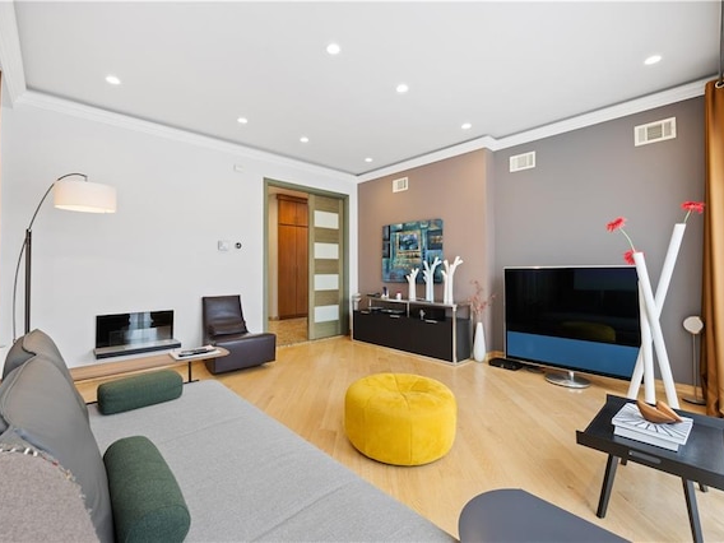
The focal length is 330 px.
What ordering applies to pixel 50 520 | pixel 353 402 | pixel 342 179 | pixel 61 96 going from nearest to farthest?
pixel 50 520, pixel 353 402, pixel 61 96, pixel 342 179

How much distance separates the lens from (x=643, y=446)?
167 cm

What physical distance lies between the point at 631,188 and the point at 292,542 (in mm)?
4455

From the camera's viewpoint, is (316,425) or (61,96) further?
(61,96)

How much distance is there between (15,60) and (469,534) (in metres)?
4.39

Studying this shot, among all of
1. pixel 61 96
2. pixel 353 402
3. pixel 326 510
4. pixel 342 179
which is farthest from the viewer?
pixel 342 179

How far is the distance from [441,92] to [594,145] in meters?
1.96

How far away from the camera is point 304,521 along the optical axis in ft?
3.47

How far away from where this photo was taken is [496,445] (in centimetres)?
238

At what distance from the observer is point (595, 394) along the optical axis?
339cm

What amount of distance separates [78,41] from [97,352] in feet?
9.77

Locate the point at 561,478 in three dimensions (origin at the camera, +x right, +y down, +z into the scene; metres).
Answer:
(1.19, 1.24, 2.04)

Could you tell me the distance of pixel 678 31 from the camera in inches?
102

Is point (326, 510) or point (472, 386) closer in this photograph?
point (326, 510)

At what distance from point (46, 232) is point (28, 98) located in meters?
1.35

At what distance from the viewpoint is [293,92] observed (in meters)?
3.33

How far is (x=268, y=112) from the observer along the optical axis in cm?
375

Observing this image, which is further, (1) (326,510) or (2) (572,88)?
(2) (572,88)

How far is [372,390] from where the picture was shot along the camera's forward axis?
2368 millimetres

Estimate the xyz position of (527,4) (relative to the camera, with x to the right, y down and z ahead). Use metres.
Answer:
(1.11, -1.80, 2.28)

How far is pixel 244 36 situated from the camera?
2513mm

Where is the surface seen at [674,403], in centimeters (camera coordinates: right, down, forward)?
(214, 90, 235)

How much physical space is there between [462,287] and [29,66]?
5.24 metres
